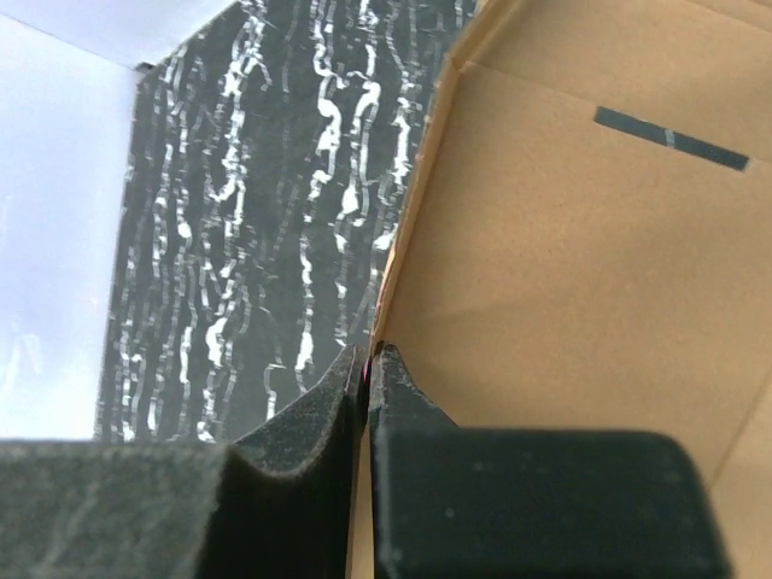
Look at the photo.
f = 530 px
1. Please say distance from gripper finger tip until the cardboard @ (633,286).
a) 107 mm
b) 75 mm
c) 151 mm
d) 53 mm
a) 107 mm
